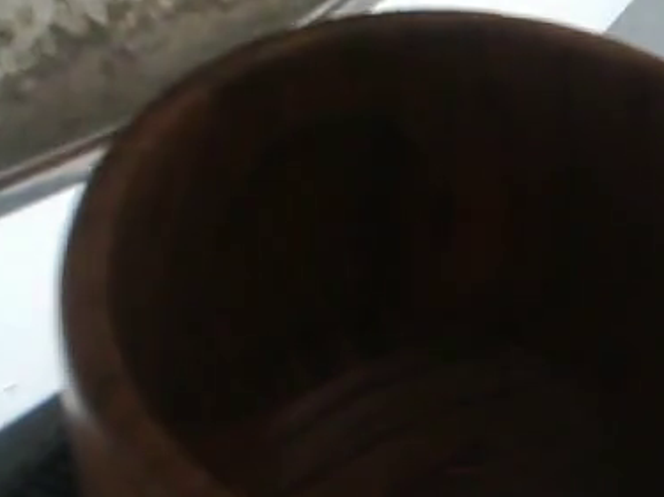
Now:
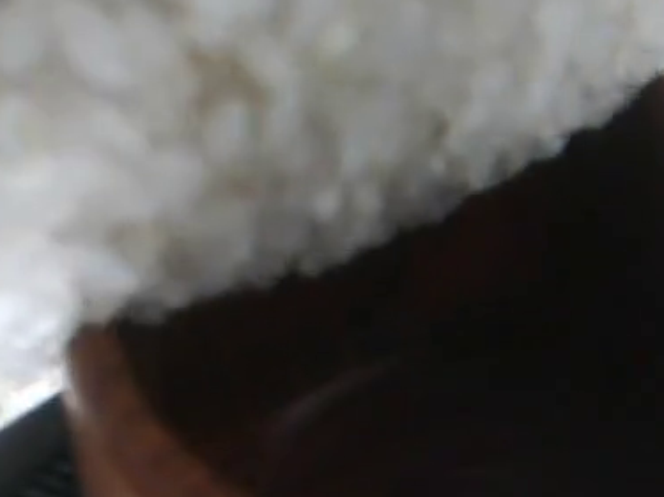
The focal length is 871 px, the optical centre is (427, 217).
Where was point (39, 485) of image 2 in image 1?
on the gripper
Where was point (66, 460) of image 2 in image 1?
on the gripper
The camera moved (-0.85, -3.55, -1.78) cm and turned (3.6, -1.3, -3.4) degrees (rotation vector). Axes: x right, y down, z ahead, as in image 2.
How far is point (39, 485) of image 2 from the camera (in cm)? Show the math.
In image 1: it moves with the camera, so can't triangulate
Depth ≈ 8.3 cm
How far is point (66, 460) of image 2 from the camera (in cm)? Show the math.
In image 1: it moves with the camera, so can't triangulate
Depth ≈ 8.7 cm
